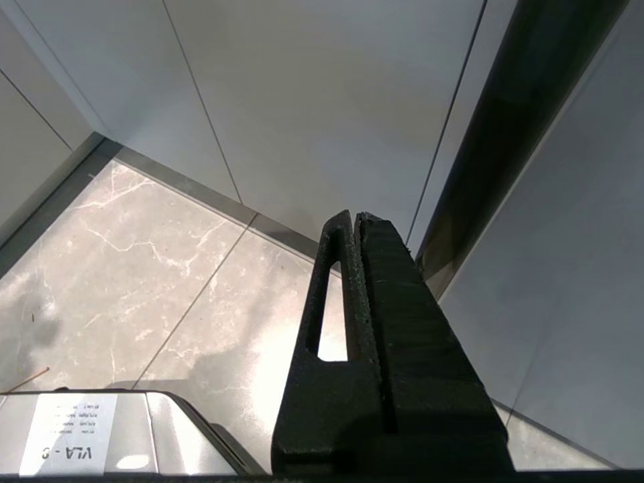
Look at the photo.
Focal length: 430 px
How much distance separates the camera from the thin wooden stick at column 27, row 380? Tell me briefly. It's roughly 32.8in from the lens.
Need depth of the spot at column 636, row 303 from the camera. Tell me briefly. Depth: 12.8in.
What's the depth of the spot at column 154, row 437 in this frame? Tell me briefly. It's 20.6in away.
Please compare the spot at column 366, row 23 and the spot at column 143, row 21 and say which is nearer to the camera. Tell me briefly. The spot at column 366, row 23, it seems.
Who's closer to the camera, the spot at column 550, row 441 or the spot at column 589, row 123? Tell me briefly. The spot at column 589, row 123 is in front.
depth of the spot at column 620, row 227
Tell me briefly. The depth is 10.8in.
